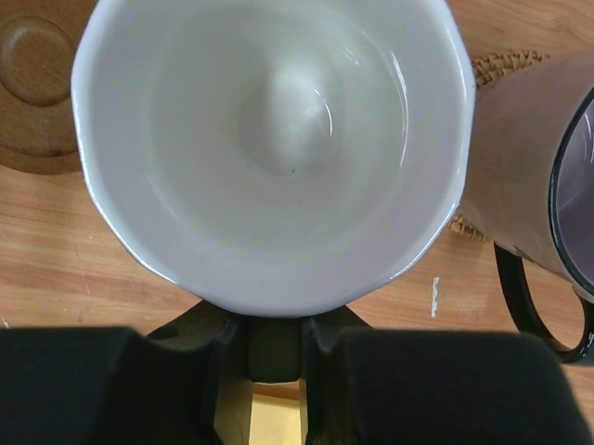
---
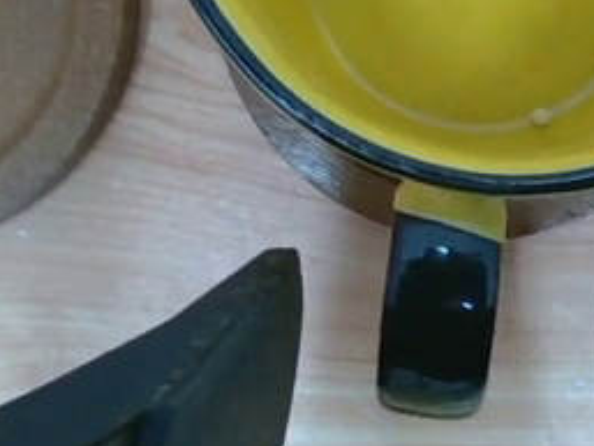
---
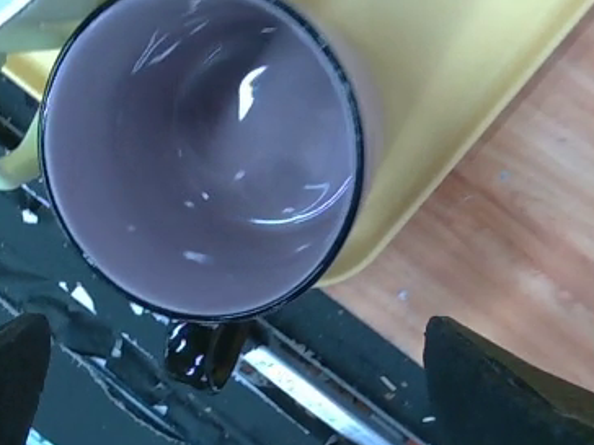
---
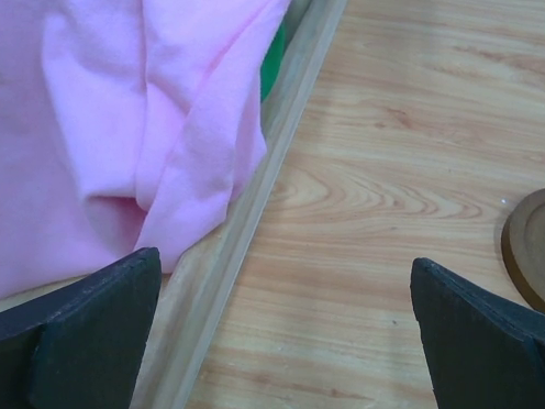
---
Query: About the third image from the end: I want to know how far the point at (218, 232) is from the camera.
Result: I'd say 0.206 m.
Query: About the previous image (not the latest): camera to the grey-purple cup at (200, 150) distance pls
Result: It's roughly 0.234 m from the lens.
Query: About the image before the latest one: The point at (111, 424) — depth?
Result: It's 0.294 m away.
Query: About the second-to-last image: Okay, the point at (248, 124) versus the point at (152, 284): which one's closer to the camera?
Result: The point at (152, 284).
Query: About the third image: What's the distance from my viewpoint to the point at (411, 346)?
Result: I'd say 0.254 m.
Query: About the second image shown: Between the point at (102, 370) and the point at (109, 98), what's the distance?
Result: Around 0.111 m.
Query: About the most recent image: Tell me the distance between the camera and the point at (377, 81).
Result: That's 0.357 m.
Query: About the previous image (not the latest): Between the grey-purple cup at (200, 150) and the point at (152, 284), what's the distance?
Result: ~0.071 m
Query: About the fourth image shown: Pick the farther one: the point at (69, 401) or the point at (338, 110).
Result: Probably the point at (338, 110).
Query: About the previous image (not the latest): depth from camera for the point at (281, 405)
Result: 0.277 m from the camera.
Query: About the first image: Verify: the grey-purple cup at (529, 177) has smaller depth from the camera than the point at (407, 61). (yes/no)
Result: No.
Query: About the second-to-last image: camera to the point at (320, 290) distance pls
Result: 0.262 m from the camera.
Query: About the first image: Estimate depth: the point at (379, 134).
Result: I'd say 0.094 m.
